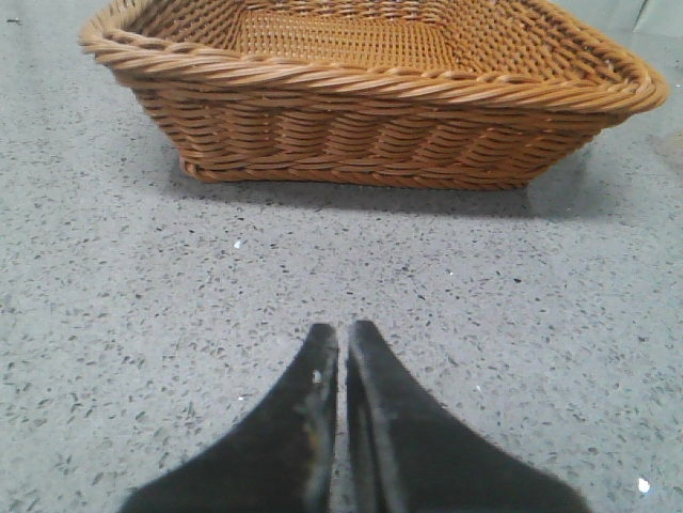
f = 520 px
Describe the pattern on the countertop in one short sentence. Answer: The countertop is light grey with small dark speckles.
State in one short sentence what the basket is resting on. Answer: The basket is on a grey speckled surface.
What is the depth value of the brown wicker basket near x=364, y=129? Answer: Approximately 223 millimeters.
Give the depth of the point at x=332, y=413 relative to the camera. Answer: Approximately 74 millimeters.
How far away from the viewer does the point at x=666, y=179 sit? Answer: Approximately 300 millimeters.
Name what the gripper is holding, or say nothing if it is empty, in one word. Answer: Nothing
